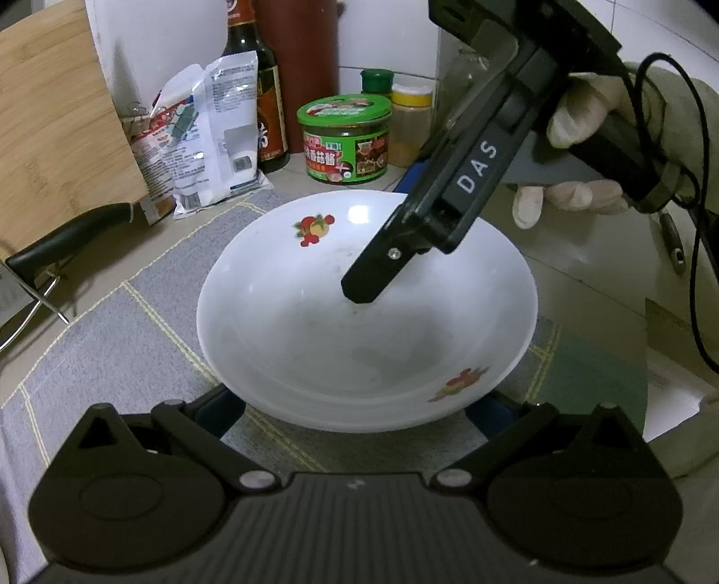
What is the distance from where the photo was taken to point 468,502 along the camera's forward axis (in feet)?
0.166

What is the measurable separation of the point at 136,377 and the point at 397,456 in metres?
0.178

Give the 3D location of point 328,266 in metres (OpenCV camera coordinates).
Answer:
(-0.018, -0.021, 0.207)

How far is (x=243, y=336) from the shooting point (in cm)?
15.6

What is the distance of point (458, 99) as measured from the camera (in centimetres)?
31.6

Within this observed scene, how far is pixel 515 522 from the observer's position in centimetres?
4.3

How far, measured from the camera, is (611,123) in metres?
0.116

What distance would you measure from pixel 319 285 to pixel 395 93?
25.9 cm

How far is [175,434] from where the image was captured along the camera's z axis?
72 mm

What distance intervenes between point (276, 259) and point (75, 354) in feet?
0.632

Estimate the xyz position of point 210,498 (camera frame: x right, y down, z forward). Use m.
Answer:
(-0.027, 0.037, 0.050)

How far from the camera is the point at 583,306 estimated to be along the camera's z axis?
0.231m

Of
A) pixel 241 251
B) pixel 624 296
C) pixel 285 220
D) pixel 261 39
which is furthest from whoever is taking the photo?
pixel 261 39

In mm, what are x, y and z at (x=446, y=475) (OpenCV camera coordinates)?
(18, 36, 60)

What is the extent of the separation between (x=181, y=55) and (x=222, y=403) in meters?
0.413

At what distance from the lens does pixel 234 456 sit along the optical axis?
0.219 feet

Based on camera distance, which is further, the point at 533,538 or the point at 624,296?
the point at 624,296

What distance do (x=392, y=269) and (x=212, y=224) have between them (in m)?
0.231

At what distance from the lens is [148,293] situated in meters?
0.241

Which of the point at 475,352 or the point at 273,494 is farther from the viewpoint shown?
the point at 475,352

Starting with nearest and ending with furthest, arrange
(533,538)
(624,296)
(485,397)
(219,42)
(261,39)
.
(533,538) → (485,397) → (624,296) → (261,39) → (219,42)

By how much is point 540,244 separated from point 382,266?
0.724 ft

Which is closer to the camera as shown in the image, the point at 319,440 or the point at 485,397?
the point at 485,397
